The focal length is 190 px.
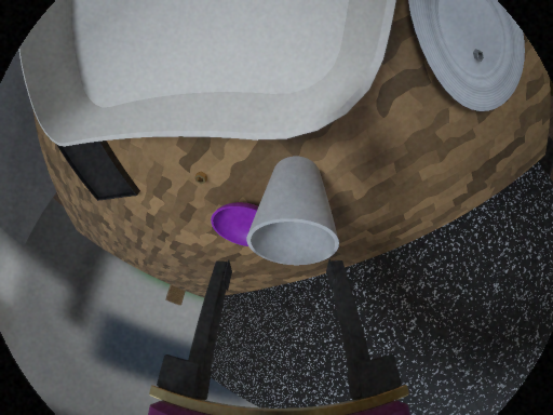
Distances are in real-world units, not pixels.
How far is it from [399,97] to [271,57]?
0.106m

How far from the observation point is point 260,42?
0.318ft

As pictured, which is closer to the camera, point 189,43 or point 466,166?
point 189,43

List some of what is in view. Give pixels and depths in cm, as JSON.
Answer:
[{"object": "nut", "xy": [200, 179], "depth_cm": 20.7}, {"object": "cup", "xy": [294, 203], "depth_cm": 12.4}, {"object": "bowl", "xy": [234, 222], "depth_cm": 26.3}, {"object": "tray", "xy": [99, 170], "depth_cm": 20.7}]

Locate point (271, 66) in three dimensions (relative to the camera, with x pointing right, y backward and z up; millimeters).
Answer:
(-4, -111, 103)

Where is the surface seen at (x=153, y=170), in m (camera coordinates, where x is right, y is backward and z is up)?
(-0.159, -0.205, 0.048)

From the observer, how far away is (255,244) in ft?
0.498

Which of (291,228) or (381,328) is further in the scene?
(381,328)

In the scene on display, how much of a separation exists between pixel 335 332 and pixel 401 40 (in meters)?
0.467

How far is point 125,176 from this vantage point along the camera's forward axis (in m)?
0.210

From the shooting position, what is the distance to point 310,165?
0.548 feet

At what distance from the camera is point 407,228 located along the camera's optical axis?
0.241m

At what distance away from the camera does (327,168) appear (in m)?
0.181

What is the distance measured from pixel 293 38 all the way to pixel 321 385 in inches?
20.83

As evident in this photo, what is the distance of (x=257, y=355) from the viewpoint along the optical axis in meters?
0.445

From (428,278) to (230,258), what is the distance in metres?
0.392

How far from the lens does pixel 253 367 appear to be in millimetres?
423

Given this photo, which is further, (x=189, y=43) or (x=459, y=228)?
(x=459, y=228)
